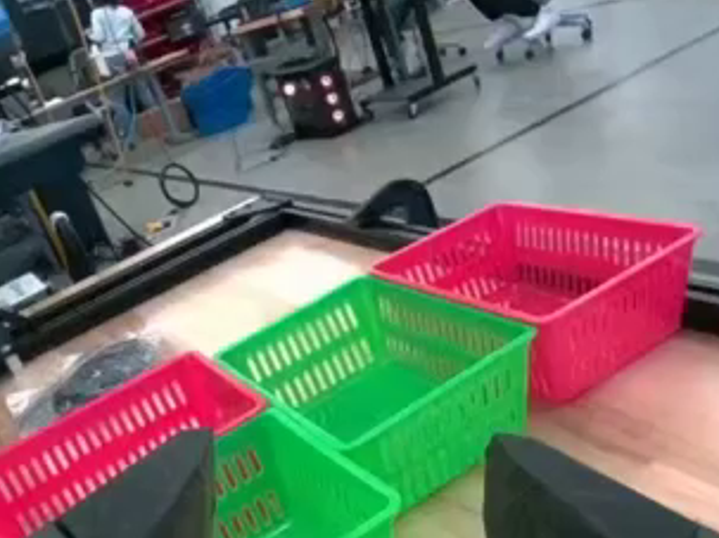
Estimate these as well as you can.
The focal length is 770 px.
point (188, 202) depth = 456.6 centimeters
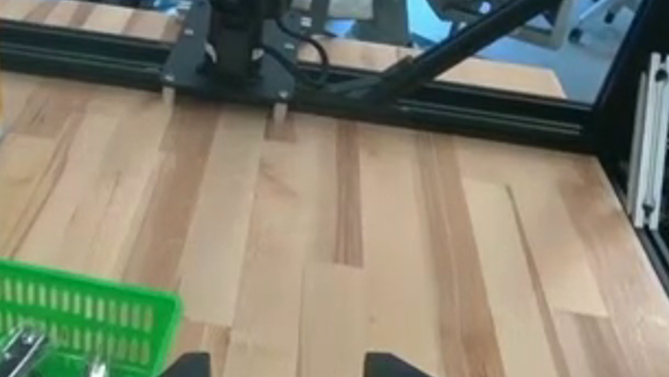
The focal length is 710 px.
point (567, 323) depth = 51.6 centimeters
